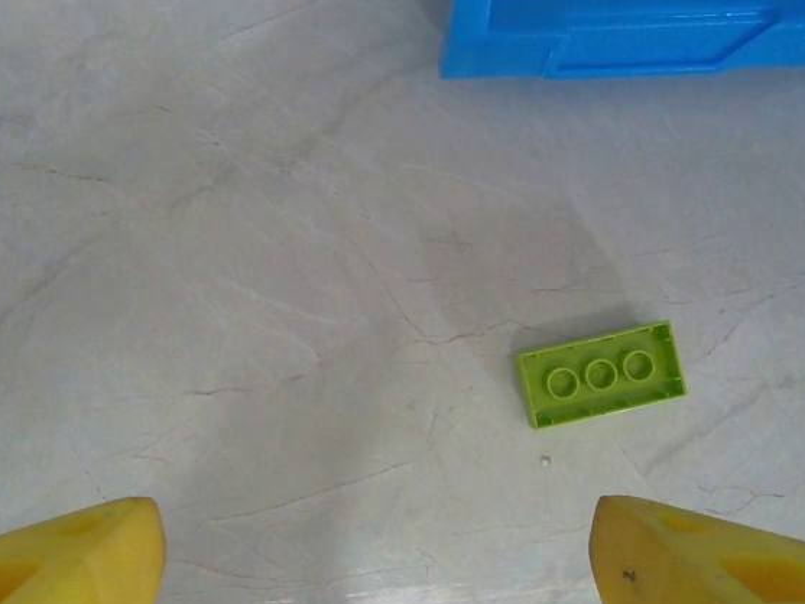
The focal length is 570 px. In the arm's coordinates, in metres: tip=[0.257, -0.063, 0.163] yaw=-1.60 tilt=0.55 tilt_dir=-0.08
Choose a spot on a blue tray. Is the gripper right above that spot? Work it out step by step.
Blue tray: pixel (558, 22)
Spot straight below the gripper: (364, 430)
Error right in the image ≈ 0.066 m
Error up in the image ≈ 0.141 m
Image right, in the arm's axes = (cos(yaw), sin(yaw)) = (cos(-1.60), sin(-1.60)) = (-0.029, -1.000)
Image up, in the arm's axes = (-sin(yaw), cos(yaw)) = (1.000, -0.029)
Move = error right × image right + error up × image up = 0.066 × (-0.029, -1.000) + 0.141 × (1.000, -0.029) = (0.139, -0.070) m
Target = tip + move = (0.257, -0.063) + (0.139, -0.070) = (0.396, -0.133) m
Distance to move = √(0.139² + (-0.070)²) = 0.156 m
Lined up (within 0.02 m)? 0.156 ≥ 0.02, so no
